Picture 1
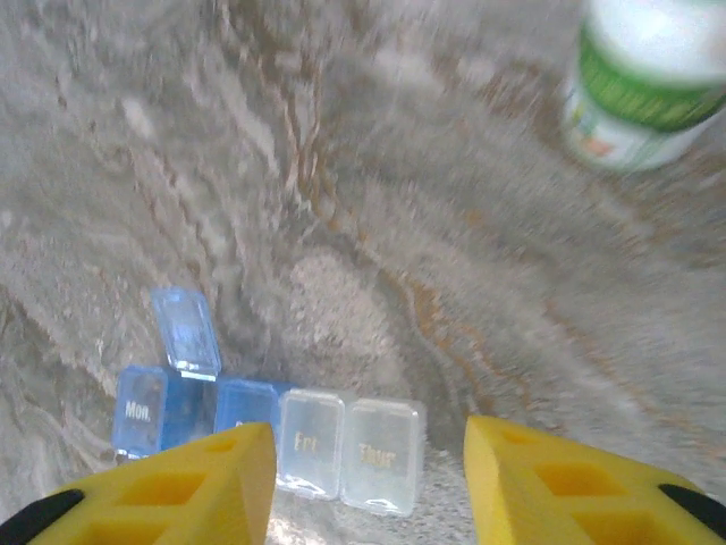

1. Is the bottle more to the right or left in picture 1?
right
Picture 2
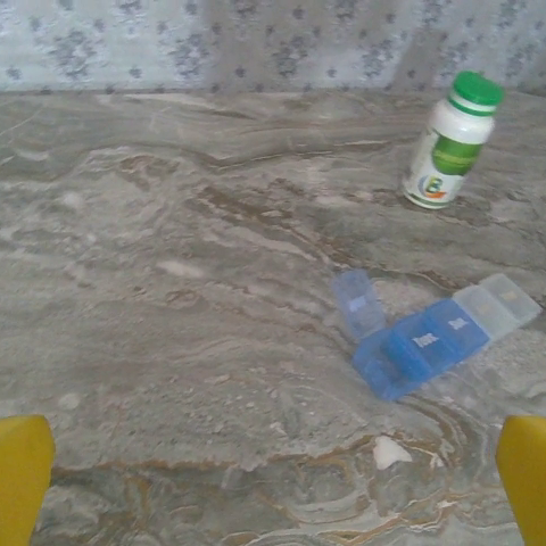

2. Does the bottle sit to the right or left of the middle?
right
